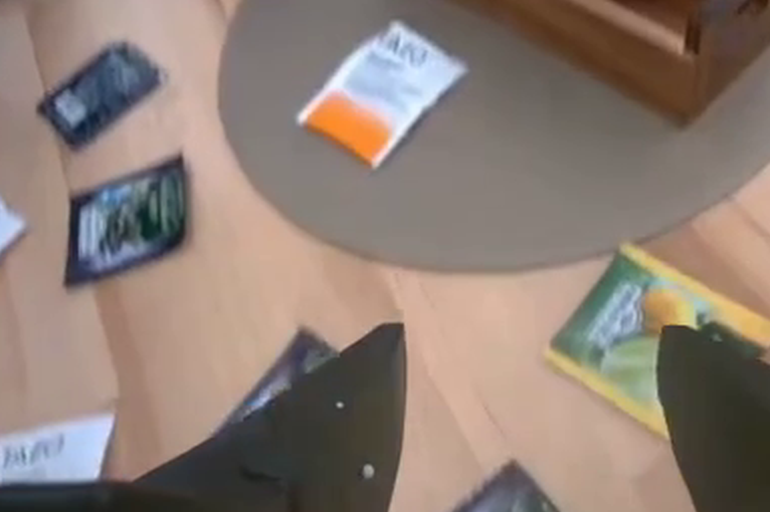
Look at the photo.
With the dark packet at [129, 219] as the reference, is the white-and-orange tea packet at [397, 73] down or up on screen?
up
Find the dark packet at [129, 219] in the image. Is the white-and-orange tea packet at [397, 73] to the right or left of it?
right
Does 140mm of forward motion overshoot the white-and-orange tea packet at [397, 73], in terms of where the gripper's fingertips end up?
no
